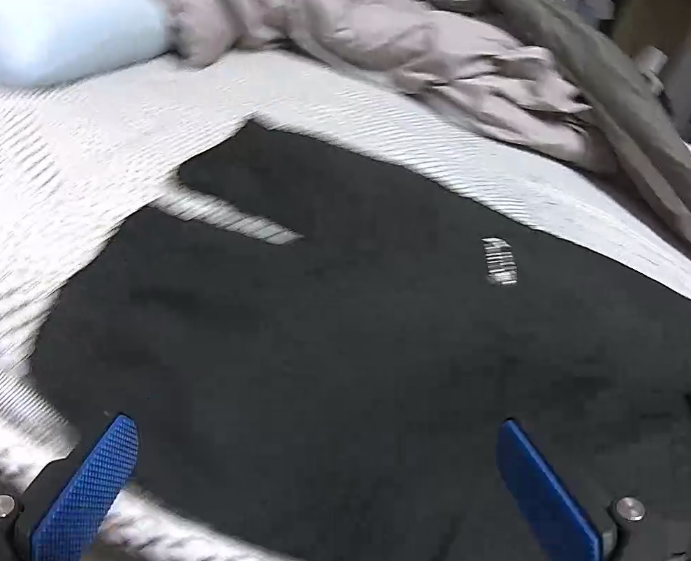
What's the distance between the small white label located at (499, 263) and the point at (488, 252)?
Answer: 1.5 cm
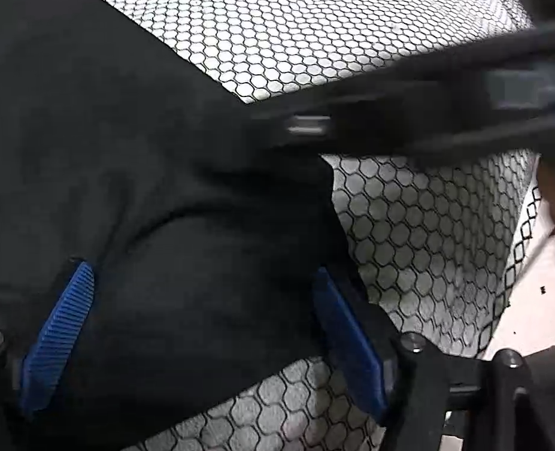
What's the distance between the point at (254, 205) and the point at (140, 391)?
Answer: 8.1 cm
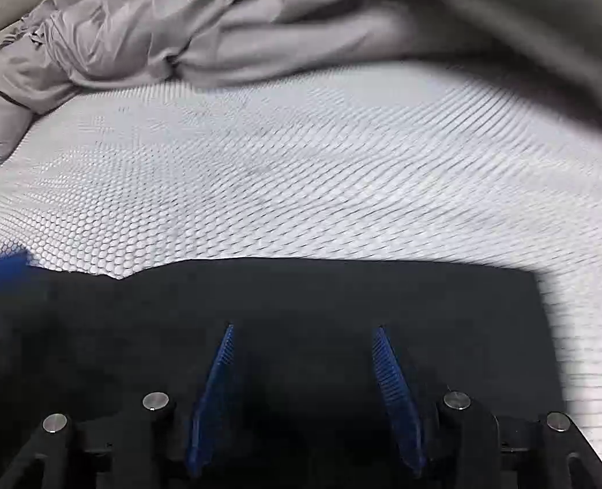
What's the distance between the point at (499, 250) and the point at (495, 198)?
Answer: 5.3 cm
